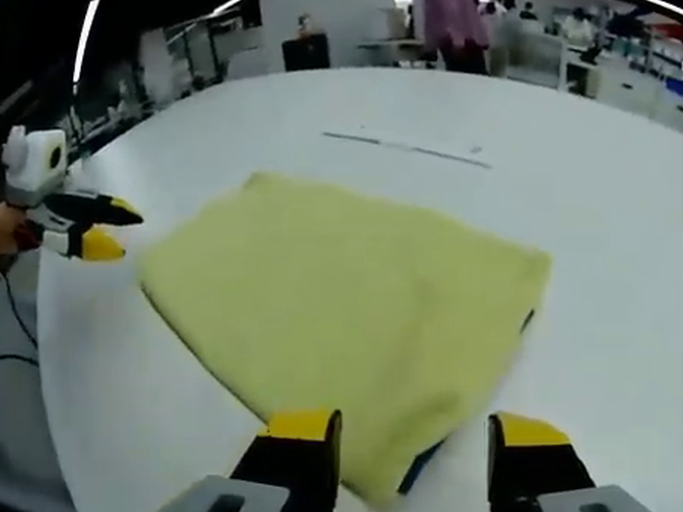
Input: Depth estimate for the surface at column 349, row 6, please.
Output: 2237 millimetres
Input: Depth estimate for the surface at column 593, row 129, please.
Output: 404 millimetres
Input: Depth estimate for the surface at column 569, row 135, please.
Output: 387 millimetres
Input: Depth estimate for the surface at column 324, row 65, please.
Output: 2367 millimetres
Input: Depth estimate for the surface at column 174, row 159, please.
Output: 624 millimetres
Input: Depth estimate for the surface at column 351, row 499, please.
Output: 134 millimetres
